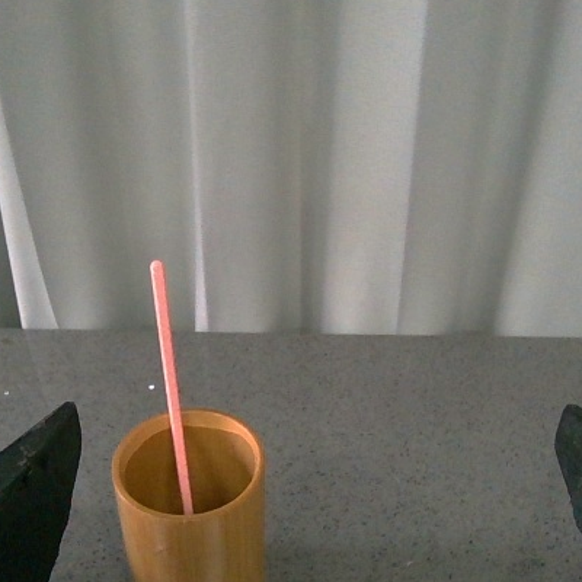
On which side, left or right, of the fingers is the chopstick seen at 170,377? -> left
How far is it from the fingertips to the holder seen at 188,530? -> 20.7 centimeters
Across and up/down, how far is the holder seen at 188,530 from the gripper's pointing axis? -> left by 4.3 centimeters, then down by 17.1 centimeters
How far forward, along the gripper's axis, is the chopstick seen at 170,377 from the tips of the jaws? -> 18.4 centimeters
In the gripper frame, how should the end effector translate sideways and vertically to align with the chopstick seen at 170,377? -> left by 5.9 centimeters, then down by 13.8 centimeters
